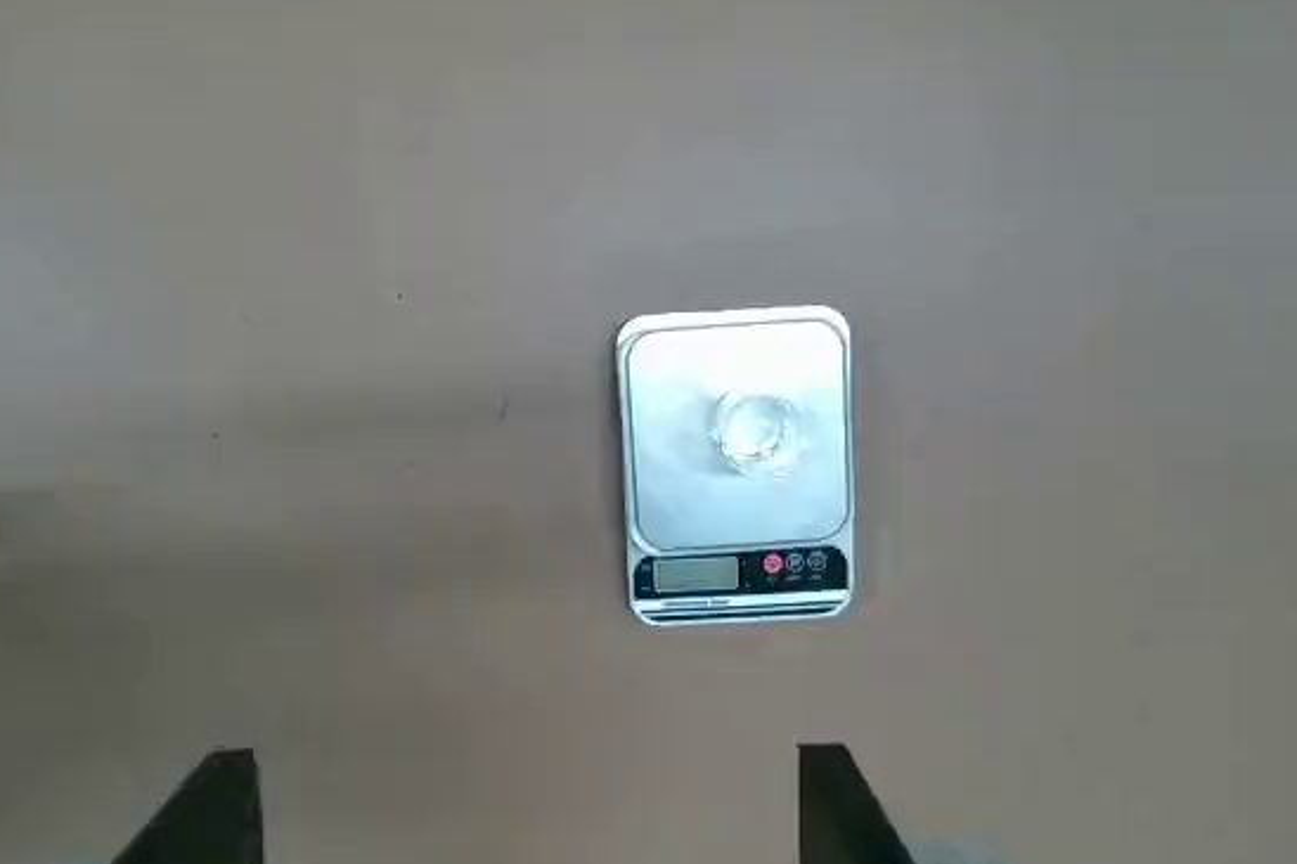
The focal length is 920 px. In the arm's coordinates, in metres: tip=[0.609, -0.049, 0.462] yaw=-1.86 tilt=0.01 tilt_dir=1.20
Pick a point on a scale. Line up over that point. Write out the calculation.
Scale: at (739, 460)
Going straight down, the gripper lands at: (582, 434)
Offset right in the image ≈ 0.098 m
Offset up in the image ≈ -0.014 m
Image right, in the arm's axes = (cos(yaw), sin(yaw)) = (cos(-1.86), sin(-1.86)) = (-0.285, -0.958)
Image up, in the arm's axes = (-sin(yaw), cos(yaw)) = (0.958, -0.285)
Move = offset right × image right + offset up × image up = 0.098 × (-0.285, -0.958) + (-0.014) × (0.958, -0.285) = (-0.041, -0.090) m
Target = tip + move = (0.609, -0.049) + (-0.041, -0.090) = (0.568, -0.139) m
Distance to move = √((-0.041)² + (-0.090)²) = 0.099 m
Already lined up (within 0.02 m)? 0.099 ≥ 0.02, so no
